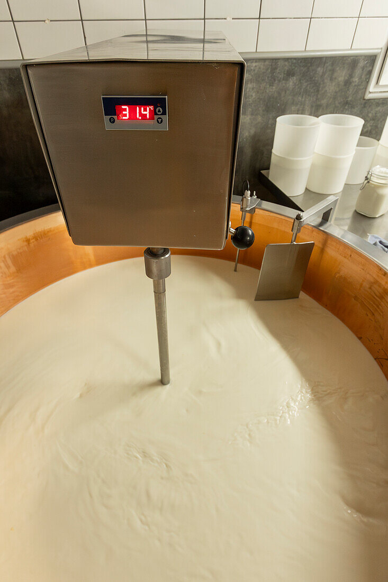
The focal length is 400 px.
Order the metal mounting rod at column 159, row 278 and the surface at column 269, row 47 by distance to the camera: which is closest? The metal mounting rod at column 159, row 278 is closer to the camera.
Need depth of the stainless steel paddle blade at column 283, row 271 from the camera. 88.1cm from the camera.
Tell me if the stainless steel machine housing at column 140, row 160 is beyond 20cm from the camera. Yes.
